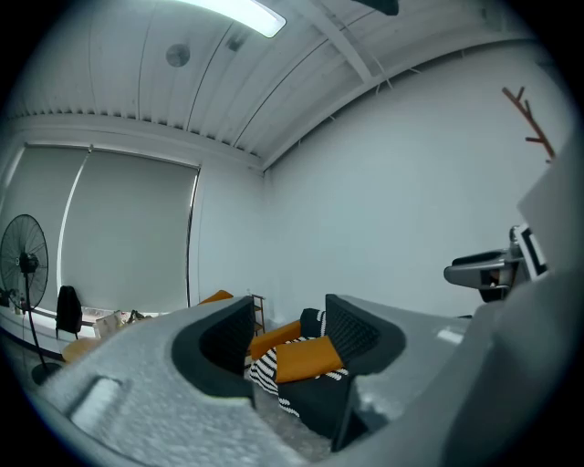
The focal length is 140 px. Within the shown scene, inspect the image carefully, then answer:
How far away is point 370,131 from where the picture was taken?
1.043 meters

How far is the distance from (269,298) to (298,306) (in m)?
0.531

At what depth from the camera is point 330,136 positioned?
54.91 inches

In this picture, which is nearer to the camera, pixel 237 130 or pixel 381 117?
pixel 381 117

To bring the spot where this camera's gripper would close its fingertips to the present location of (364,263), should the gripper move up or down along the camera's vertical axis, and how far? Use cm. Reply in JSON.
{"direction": "down", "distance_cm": 20.9}

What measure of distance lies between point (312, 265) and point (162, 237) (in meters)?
1.723

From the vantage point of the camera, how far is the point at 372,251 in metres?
0.997

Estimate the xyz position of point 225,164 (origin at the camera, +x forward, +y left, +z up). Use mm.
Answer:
(1794, 966, 977)

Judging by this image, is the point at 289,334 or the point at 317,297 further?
the point at 317,297

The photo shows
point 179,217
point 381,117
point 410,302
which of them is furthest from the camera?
point 179,217

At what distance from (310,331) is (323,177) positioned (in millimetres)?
1621

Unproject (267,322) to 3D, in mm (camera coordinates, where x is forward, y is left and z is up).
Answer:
(1706, 336, -1278)

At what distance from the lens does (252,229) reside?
1.895 m

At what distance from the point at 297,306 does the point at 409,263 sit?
4.060ft

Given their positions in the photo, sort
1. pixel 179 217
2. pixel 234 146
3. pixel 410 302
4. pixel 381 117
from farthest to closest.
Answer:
pixel 234 146
pixel 179 217
pixel 381 117
pixel 410 302

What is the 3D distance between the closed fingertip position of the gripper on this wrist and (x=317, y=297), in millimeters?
1399

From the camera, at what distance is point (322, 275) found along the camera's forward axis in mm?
1317

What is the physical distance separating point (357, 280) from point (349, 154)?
1193 mm

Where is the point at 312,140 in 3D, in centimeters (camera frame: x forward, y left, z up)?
(160.1, -26.9, 118.0)

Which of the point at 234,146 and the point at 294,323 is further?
the point at 234,146

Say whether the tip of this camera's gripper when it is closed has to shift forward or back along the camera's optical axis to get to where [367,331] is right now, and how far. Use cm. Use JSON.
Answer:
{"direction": "back", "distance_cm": 5.9}

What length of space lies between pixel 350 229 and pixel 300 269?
0.720 meters

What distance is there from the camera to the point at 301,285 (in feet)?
4.893

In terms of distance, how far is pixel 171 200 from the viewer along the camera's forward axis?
1.349m

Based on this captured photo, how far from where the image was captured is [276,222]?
195.7 centimetres

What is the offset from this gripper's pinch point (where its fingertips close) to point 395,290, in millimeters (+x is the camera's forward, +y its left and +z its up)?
(716, -752, -383)

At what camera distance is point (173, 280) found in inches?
48.38
